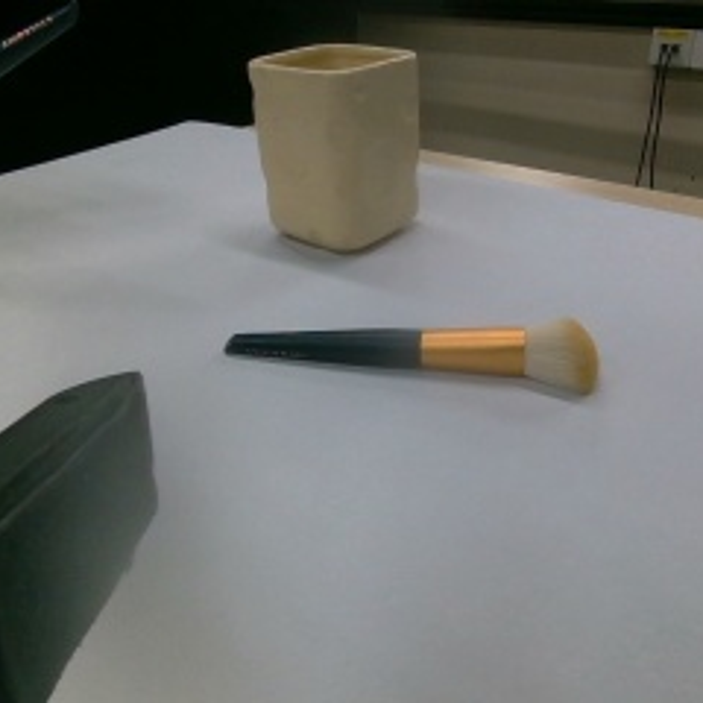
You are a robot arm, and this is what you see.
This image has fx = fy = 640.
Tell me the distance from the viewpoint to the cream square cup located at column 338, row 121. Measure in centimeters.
34.9 cm
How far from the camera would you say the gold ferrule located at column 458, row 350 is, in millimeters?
283 mm
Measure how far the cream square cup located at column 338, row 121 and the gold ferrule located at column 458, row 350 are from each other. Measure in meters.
0.154 m
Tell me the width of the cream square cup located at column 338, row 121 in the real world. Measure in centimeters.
9.5 cm
